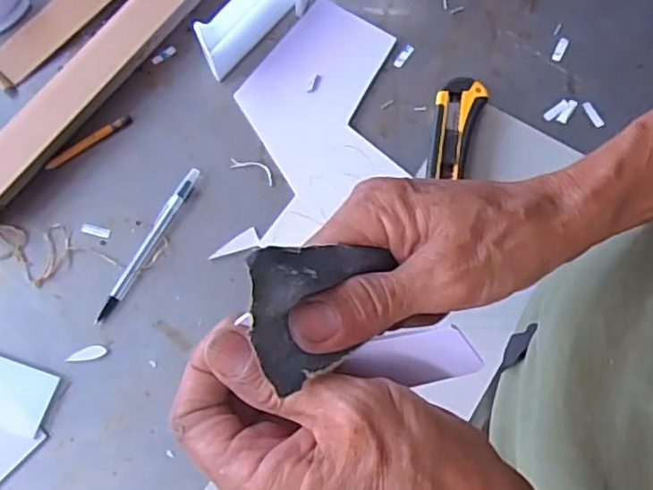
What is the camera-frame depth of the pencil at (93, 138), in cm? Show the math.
Opposite edges: (44, 168), (130, 116)
Physical span across the view ≈ 9.0 cm
Span in pixels = √((130 - 44)² + (168 - 116)²) = 100 px
Focal length ≈ 620 px
Depth = focal length · physical span / span in pixels = 620 · 9.0 / 100 = 55.8 cm
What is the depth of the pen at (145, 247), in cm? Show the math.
Opposite edges: (197, 168), (101, 322)
Physical span across the view ≈ 15.2 cm
Span in pixels = √((197 - 101)² + (322 - 168)²) = 181 px
Depth = focal length · physical span / span in pixels = 620 · 15.2 / 181 = 52.1 cm
